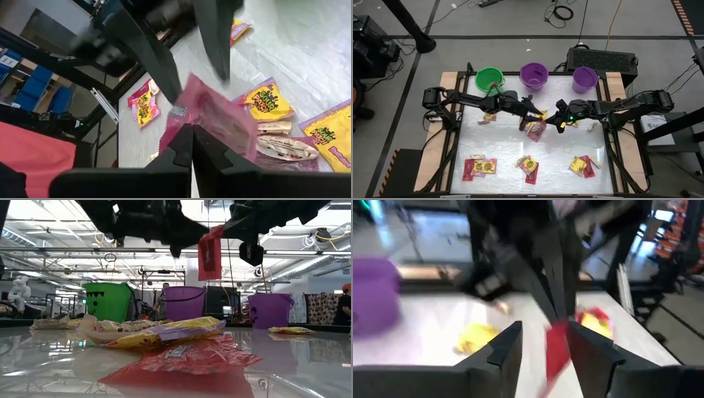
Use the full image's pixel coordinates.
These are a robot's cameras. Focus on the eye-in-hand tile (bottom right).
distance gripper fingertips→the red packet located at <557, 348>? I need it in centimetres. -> 2.1 cm
